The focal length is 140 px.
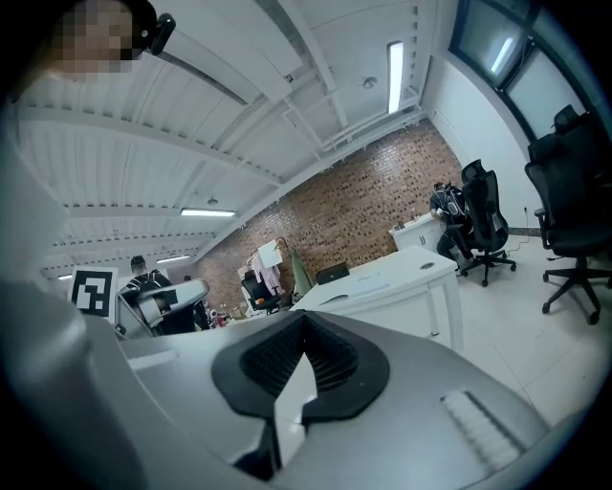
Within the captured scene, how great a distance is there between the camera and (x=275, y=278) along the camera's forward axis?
10.078 ft

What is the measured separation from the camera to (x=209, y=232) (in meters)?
4.366

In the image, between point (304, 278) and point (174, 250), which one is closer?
point (304, 278)

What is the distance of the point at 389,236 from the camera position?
2312 millimetres

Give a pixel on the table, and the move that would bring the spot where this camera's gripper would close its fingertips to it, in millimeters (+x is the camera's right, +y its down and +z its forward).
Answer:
(392, 278), offset (384, 118, 451)

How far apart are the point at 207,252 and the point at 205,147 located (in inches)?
172.98

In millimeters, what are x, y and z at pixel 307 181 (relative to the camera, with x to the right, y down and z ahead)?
(44, -1221, 2914)

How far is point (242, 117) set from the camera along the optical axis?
4.684ft

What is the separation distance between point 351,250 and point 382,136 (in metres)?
2.266

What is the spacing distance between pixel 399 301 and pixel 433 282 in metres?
0.155

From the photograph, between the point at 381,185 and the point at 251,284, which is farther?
the point at 251,284

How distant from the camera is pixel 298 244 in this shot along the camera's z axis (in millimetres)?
3116

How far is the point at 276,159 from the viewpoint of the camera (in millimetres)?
2551

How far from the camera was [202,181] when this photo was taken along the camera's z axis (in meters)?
2.182

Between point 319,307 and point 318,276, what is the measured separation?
0.393m

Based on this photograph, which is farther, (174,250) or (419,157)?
(174,250)

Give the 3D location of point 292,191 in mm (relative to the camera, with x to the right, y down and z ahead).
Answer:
(-292, -1049, 3092)

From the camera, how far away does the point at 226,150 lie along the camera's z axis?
185.8cm
